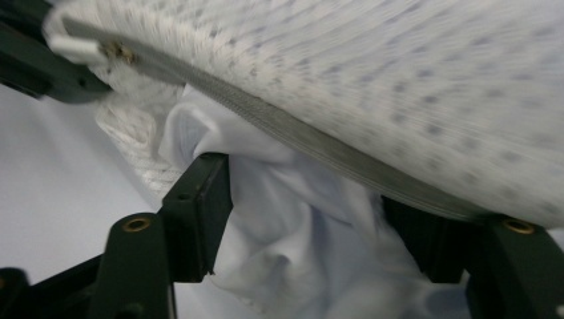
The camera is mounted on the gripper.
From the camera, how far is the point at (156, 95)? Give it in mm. 106 mm.
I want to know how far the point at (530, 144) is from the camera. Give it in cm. 6.9 cm.
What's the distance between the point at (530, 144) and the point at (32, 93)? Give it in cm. 15.5 cm.
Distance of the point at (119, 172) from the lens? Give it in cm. 15.3 cm.
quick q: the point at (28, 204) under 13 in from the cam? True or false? True.
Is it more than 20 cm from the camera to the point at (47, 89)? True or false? False.
